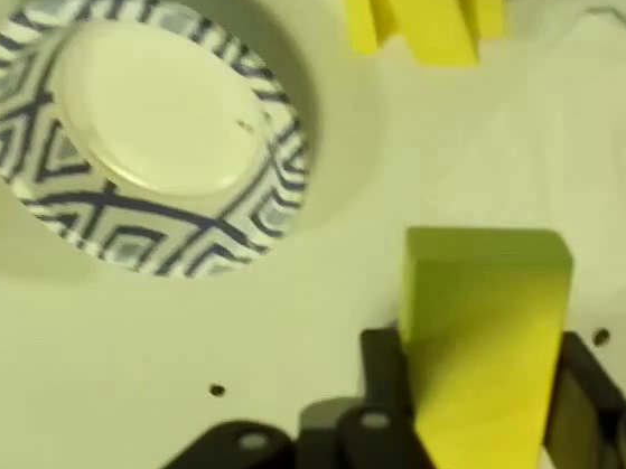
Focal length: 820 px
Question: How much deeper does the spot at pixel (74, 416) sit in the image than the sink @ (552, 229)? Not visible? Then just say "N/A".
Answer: N/A

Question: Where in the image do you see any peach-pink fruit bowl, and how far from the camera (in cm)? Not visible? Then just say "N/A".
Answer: N/A

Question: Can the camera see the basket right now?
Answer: no

